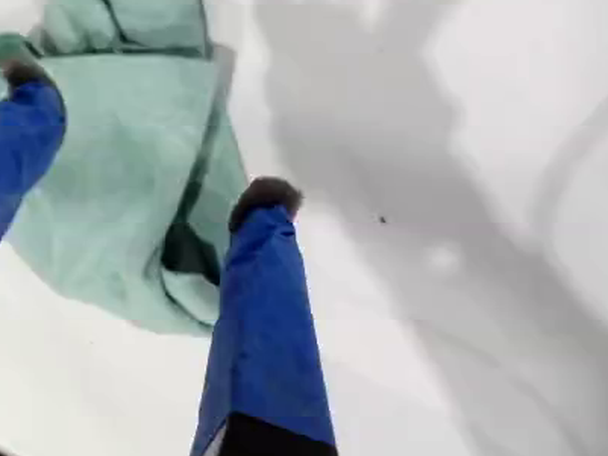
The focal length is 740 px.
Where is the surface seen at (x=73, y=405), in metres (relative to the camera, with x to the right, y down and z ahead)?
(-0.142, 0.110, 0.444)

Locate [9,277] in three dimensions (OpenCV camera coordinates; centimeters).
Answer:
(-18.7, 3.2, 45.8)

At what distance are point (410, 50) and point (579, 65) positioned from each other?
0.063 metres

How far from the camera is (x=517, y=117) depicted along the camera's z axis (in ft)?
0.947

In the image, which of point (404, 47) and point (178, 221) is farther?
point (178, 221)

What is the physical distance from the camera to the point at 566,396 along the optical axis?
30.5 cm

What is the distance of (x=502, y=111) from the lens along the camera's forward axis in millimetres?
291

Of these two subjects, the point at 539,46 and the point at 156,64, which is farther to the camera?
the point at 156,64

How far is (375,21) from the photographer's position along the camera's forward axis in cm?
30.9

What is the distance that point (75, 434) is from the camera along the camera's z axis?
1.463 ft

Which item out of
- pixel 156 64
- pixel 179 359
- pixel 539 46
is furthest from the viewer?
pixel 179 359

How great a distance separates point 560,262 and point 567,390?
0.053 m

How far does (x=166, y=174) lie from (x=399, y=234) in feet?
0.375

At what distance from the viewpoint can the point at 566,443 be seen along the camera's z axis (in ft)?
1.017

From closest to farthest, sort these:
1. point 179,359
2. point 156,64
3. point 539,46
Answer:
point 539,46
point 156,64
point 179,359

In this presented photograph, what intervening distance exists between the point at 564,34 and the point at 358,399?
17.5 cm

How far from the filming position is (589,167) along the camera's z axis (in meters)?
0.281

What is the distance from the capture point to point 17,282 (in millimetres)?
455

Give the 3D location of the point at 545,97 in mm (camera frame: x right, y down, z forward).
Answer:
(86, -47, 283)

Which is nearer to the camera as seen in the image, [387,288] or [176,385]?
[387,288]

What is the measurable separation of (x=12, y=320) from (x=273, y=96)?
243 mm

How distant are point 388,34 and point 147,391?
0.235m

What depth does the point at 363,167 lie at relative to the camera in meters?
0.323
